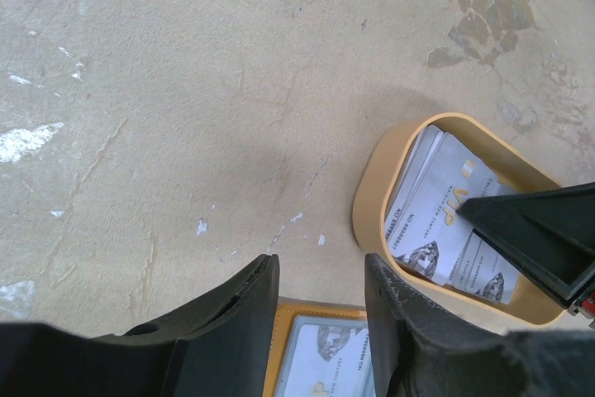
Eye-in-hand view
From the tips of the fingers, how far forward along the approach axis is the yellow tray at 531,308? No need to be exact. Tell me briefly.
Approx. 42 millimeters.

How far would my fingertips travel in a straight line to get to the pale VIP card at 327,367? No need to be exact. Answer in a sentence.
I estimate 105 millimeters.

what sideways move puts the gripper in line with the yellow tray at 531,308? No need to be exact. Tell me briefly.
Just about 157 millimeters to the right.

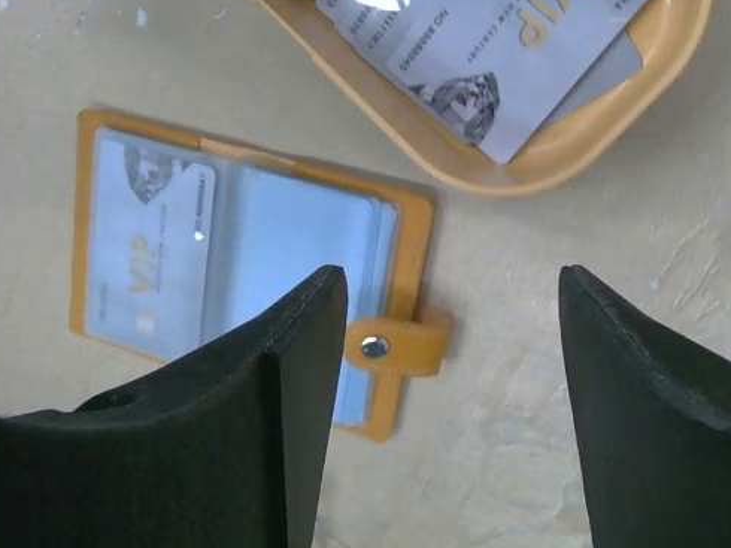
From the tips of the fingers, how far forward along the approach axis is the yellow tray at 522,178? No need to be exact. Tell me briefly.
Approx. 55 millimeters.

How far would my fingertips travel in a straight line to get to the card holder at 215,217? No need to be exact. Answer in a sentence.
I estimate 142 millimeters.

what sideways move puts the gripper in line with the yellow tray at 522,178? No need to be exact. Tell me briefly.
Just about 22 millimeters to the right.

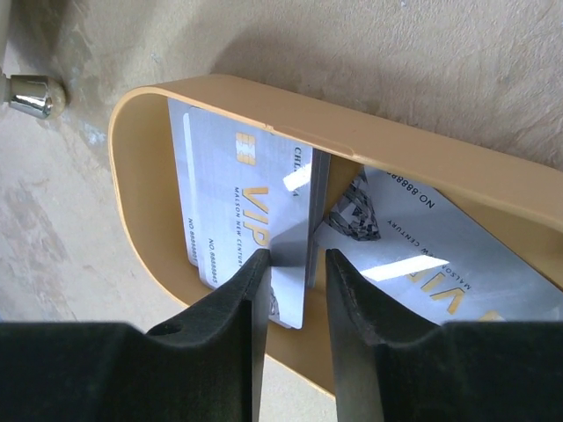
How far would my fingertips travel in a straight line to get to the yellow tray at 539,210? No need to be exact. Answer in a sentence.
I estimate 87 millimeters.

